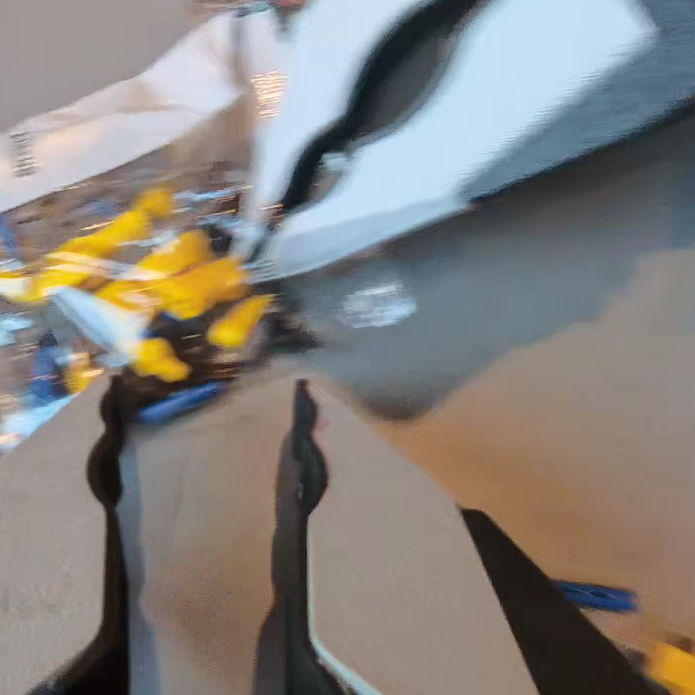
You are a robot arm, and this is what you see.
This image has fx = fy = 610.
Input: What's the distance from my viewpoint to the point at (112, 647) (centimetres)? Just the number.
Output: 6.3
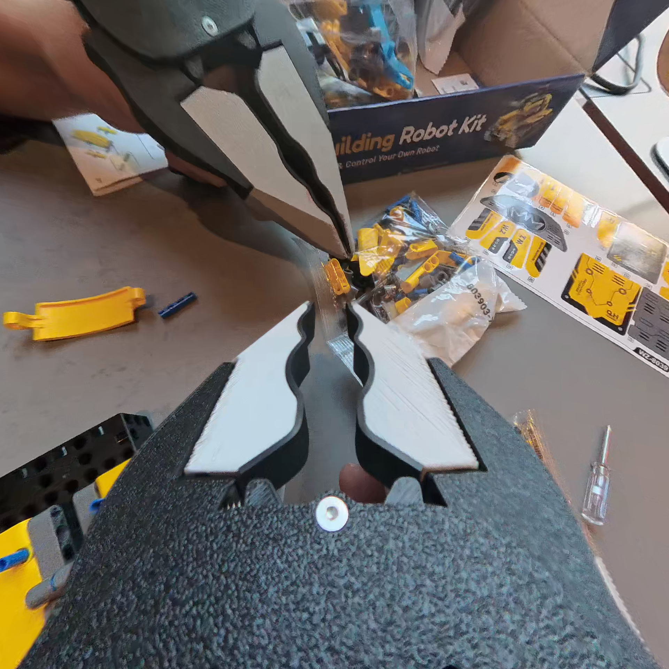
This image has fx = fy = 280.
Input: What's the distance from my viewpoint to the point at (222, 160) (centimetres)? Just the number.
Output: 12.5
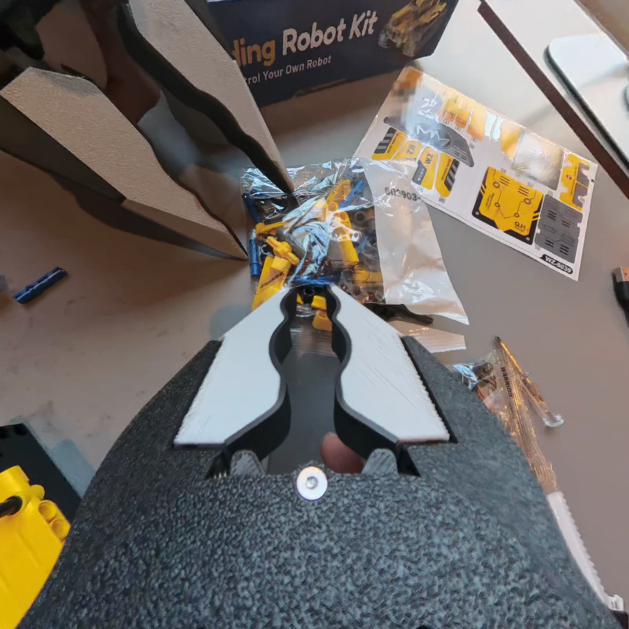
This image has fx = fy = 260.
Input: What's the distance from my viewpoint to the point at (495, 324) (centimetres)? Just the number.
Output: 17.7
